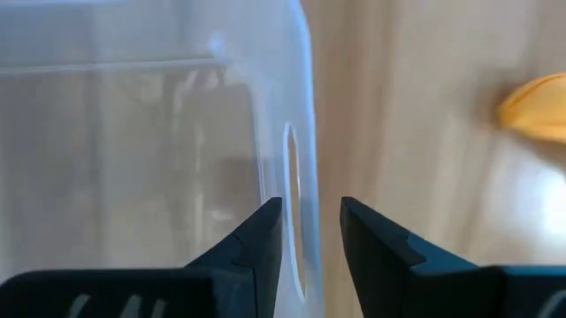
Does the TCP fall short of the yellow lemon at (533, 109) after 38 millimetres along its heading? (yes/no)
Yes.
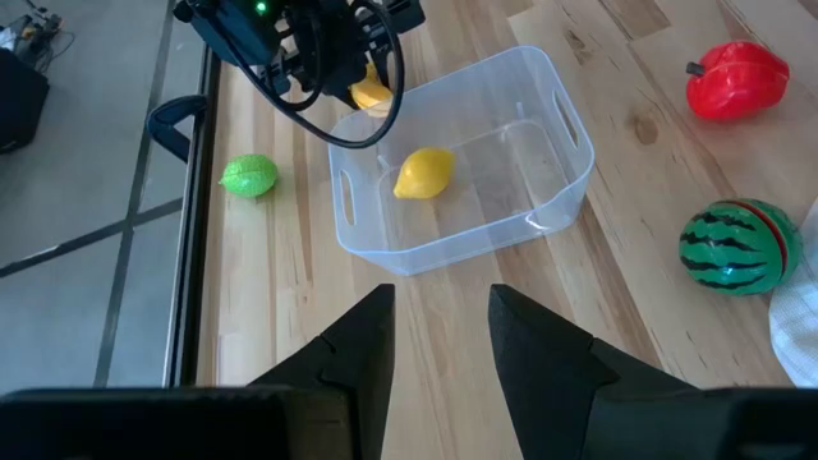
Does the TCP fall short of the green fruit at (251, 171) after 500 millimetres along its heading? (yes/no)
No.
